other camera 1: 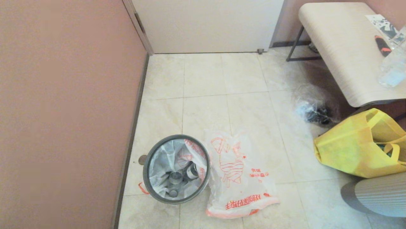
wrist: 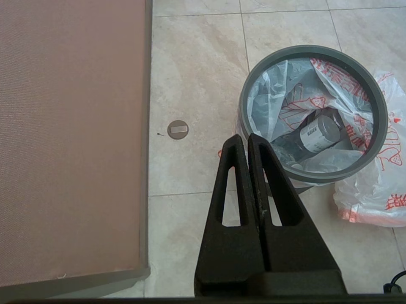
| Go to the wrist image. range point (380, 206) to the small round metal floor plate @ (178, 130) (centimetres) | 52.4 |
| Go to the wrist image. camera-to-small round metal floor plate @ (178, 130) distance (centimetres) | 77.1 |
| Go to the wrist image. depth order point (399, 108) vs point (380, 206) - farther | point (399, 108) |
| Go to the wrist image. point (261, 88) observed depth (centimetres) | 50.9 |
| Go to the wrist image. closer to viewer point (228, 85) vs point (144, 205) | point (144, 205) |
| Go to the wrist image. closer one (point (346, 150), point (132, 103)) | point (346, 150) |
